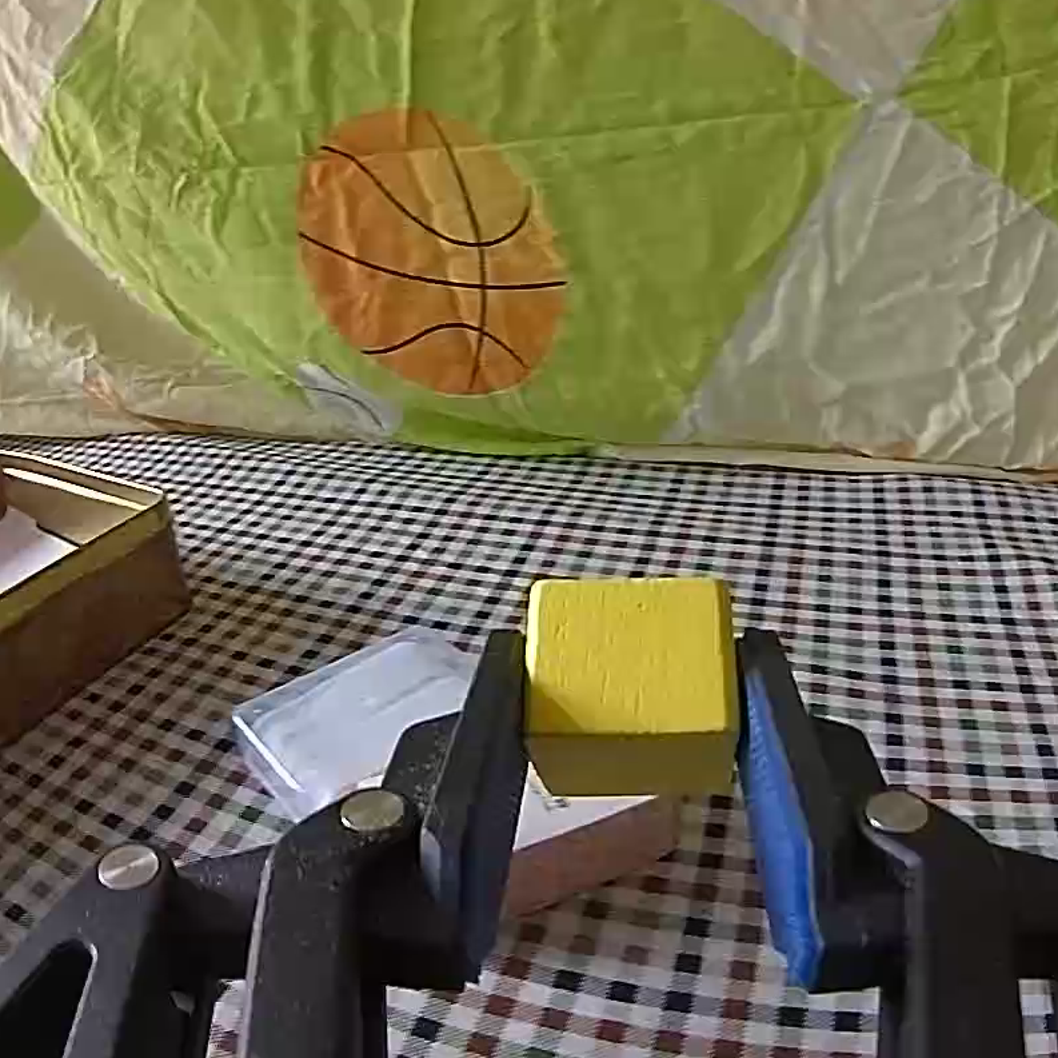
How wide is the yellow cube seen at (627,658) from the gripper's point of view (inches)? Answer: 1.1 in
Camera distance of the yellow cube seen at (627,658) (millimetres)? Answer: 107 mm
